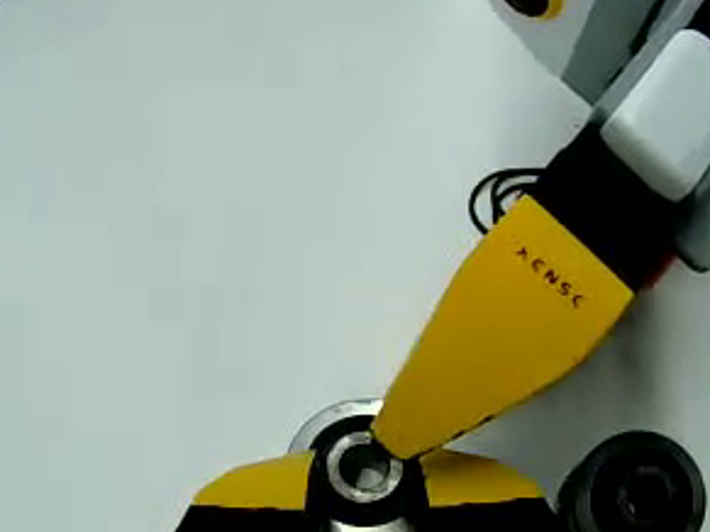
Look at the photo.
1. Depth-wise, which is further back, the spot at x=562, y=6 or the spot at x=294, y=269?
the spot at x=294, y=269
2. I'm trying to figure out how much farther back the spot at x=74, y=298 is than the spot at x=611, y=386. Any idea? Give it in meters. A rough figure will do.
0.04m
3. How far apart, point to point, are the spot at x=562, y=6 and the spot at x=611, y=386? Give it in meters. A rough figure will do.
0.12m
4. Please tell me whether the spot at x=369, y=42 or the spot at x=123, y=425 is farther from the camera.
the spot at x=369, y=42
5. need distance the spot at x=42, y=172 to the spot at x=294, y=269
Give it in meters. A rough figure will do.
0.17m
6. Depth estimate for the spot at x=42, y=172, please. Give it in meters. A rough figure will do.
0.25m
